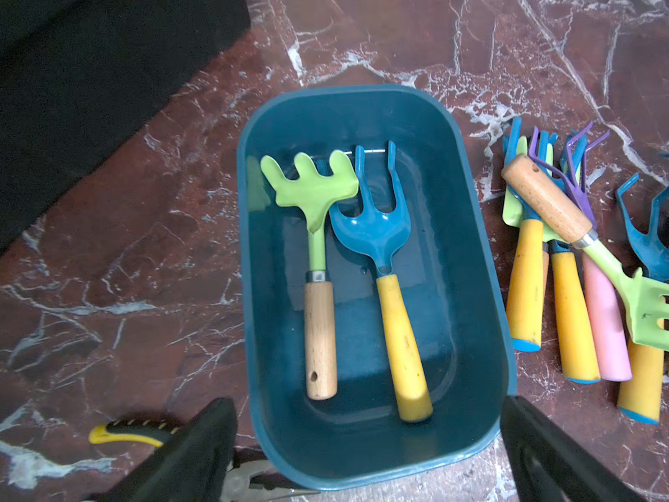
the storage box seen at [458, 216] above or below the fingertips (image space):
above
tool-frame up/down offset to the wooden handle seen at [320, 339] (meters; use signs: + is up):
-0.061
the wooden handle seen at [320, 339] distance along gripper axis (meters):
0.095
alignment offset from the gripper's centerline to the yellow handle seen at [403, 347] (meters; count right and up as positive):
(+0.027, -0.067)
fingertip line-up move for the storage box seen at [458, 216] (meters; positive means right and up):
(+0.071, +0.010)
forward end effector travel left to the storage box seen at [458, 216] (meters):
0.146
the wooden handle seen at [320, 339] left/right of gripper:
left
